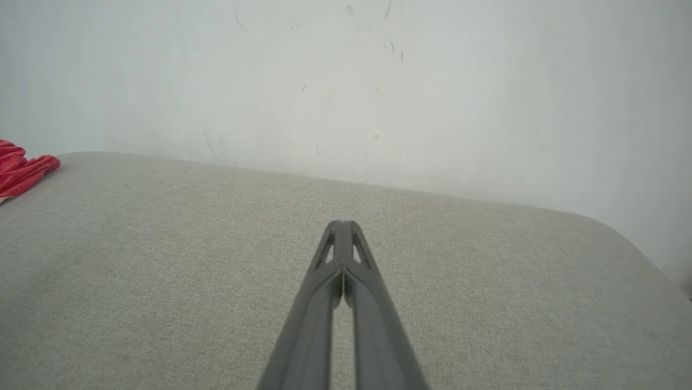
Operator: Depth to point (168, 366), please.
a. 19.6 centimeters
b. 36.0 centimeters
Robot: a
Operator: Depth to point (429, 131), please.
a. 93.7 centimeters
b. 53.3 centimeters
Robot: b
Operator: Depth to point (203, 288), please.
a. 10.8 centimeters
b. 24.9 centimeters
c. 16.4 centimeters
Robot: b
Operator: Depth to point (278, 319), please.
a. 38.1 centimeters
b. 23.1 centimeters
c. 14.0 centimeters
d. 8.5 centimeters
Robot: b
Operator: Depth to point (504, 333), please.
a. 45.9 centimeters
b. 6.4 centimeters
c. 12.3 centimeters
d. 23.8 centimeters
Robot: d
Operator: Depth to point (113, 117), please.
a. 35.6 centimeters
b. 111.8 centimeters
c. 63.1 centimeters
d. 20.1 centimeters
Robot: c
